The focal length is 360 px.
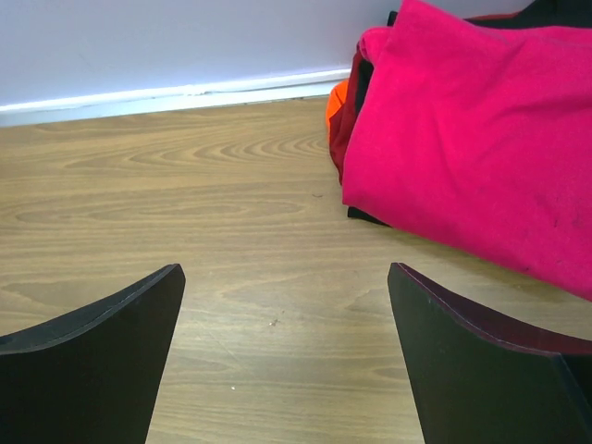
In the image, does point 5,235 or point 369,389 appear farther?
point 5,235

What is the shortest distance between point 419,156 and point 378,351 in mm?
184

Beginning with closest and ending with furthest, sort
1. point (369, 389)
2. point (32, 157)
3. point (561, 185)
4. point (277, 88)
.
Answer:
point (561, 185) < point (369, 389) < point (277, 88) < point (32, 157)

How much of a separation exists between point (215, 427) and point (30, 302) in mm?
277

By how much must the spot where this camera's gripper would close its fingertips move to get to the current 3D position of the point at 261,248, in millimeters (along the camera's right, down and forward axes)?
(-34, 7, 246)

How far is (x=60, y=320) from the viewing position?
0.091 meters

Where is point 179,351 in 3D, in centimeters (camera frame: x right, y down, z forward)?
(-12.5, 13.5, 38.2)

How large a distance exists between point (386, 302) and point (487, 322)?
27.8 cm

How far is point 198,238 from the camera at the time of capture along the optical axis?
0.414 meters

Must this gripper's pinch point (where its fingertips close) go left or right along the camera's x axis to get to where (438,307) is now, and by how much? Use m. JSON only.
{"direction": "right", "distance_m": 0.044}

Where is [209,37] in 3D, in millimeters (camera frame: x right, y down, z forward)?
(-100, -208, 403)

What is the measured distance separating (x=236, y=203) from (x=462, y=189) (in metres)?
0.238

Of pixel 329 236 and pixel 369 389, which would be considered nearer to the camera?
pixel 369 389

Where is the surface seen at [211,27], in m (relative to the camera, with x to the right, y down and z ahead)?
(-0.094, -0.213, 0.390)

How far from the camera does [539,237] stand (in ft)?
0.916

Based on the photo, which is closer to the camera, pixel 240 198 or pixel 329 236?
pixel 329 236

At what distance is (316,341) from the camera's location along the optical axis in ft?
1.171

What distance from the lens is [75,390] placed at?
7.9 cm

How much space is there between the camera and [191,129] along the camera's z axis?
0.458 metres

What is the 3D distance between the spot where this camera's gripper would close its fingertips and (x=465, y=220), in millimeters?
201

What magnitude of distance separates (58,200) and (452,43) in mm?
489

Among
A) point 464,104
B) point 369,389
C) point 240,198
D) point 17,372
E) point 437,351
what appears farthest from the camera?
point 240,198

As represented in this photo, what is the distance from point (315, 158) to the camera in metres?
0.411

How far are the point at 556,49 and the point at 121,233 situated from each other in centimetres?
47.1

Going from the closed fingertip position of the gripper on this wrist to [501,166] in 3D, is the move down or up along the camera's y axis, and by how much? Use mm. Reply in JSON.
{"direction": "up", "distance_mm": 66}

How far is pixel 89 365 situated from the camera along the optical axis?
0.276 ft

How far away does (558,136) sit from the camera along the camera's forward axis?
0.286 meters
